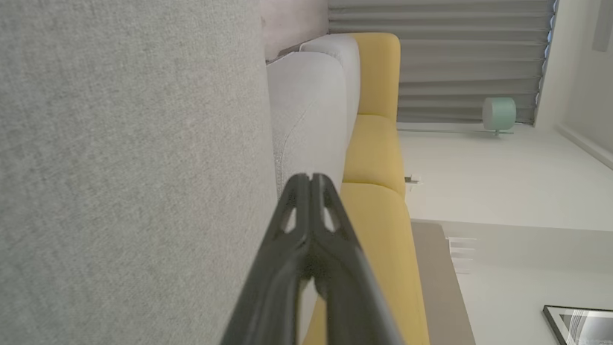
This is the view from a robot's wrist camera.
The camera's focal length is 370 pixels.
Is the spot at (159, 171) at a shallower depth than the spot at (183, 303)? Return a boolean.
True
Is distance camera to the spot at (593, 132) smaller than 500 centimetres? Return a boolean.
True
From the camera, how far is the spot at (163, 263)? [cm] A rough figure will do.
Estimated at 19 centimetres.
